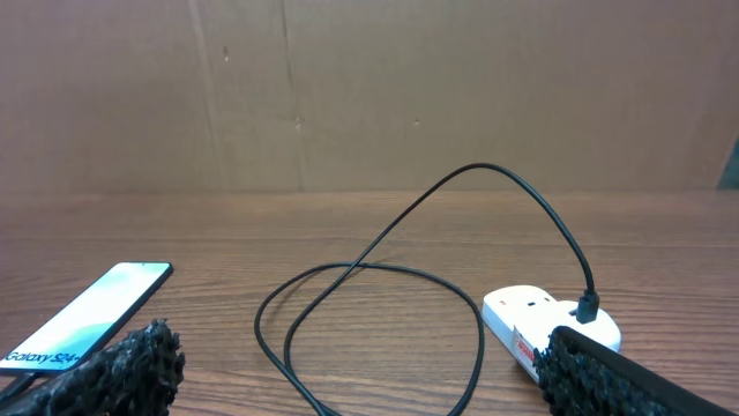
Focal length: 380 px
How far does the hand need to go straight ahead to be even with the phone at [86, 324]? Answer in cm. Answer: 20.7
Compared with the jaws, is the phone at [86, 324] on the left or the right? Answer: left
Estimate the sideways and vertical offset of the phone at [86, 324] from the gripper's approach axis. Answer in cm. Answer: left by 27.4, down by 18.2
